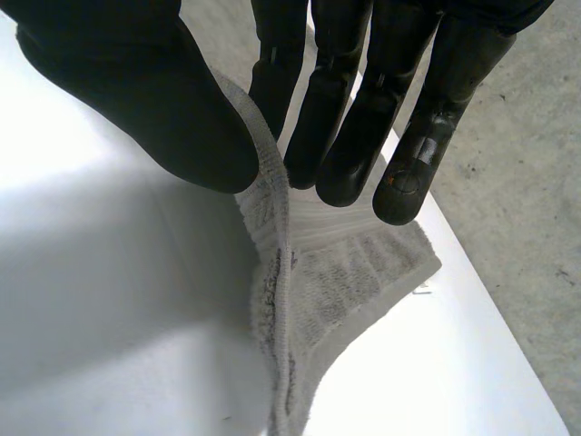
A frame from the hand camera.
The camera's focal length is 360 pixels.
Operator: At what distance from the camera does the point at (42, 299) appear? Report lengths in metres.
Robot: 0.131 metres
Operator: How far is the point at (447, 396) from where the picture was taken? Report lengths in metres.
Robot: 0.312 metres
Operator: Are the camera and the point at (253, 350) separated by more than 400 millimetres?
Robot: no
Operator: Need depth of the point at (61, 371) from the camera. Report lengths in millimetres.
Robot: 126 millimetres
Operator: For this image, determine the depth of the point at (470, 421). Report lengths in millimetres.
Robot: 323 millimetres
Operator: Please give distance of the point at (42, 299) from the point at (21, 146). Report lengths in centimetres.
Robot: 6.7 centimetres
